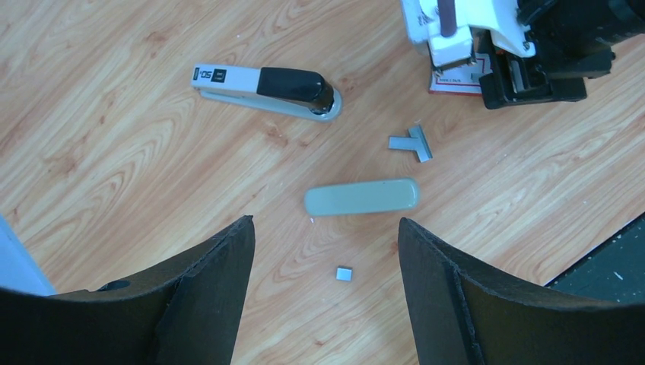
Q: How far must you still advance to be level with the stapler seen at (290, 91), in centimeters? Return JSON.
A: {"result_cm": 16}
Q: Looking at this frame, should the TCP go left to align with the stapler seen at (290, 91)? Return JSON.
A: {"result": true}
